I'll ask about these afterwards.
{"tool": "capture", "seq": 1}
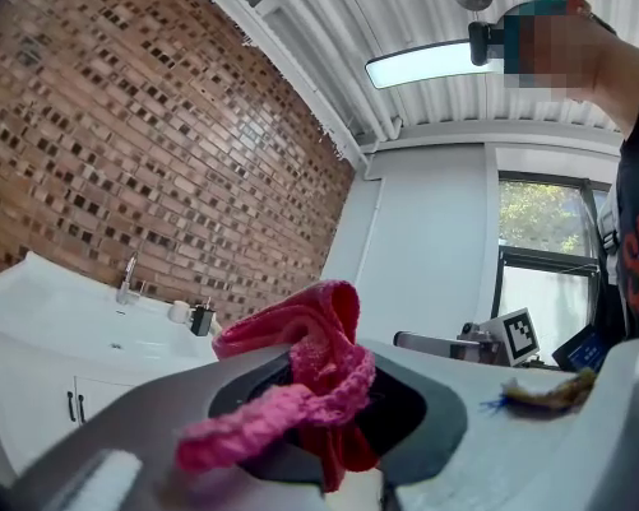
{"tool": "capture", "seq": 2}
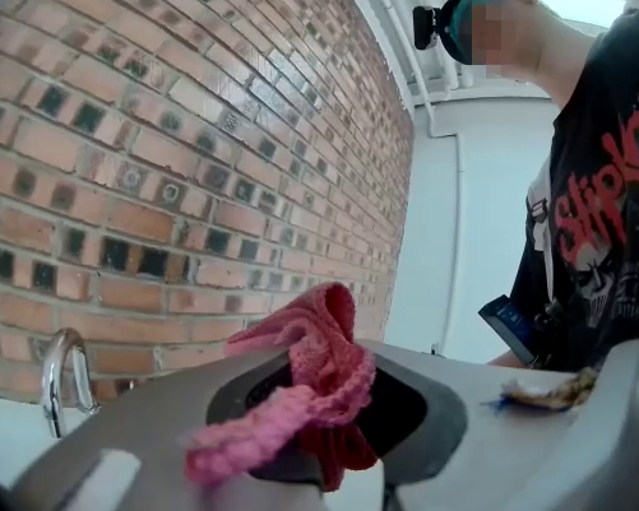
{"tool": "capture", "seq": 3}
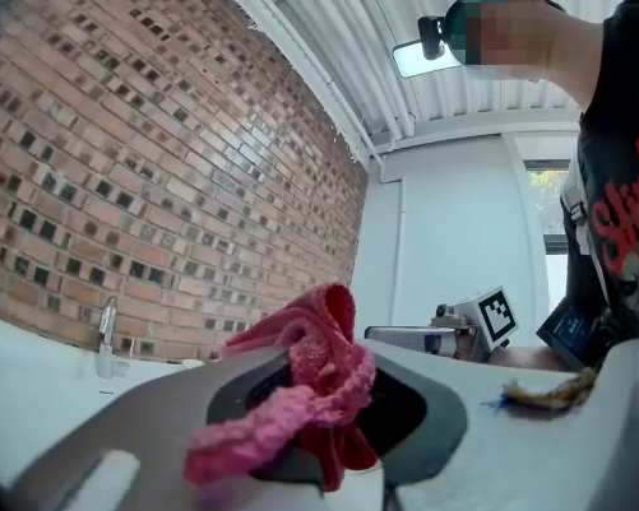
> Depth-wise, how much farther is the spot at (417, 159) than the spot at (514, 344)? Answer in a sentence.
The spot at (417, 159) is farther from the camera than the spot at (514, 344) by 0.77 m.
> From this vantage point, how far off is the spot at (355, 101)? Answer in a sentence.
The photo places the spot at (355, 101) at a depth of 1.46 m.
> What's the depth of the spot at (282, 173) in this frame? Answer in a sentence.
Measured from the camera, the spot at (282, 173) is 0.97 m away.
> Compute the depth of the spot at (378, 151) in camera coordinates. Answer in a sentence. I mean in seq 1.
The spot at (378, 151) has a depth from the camera of 1.88 m.
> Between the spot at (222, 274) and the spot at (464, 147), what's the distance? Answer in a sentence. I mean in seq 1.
Between the spot at (222, 274) and the spot at (464, 147), the distance is 2.19 m.
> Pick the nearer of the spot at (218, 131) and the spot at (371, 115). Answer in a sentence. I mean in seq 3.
Of the spot at (218, 131) and the spot at (371, 115), nearest the camera position is the spot at (218, 131).
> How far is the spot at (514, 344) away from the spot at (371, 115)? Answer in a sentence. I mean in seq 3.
Measured in 3D, the distance from the spot at (514, 344) to the spot at (371, 115) is 2.19 m.
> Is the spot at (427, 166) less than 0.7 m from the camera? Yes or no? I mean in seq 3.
No.
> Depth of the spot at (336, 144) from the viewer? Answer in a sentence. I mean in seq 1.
Relative to the camera, the spot at (336, 144) sits at a depth of 1.67 m.
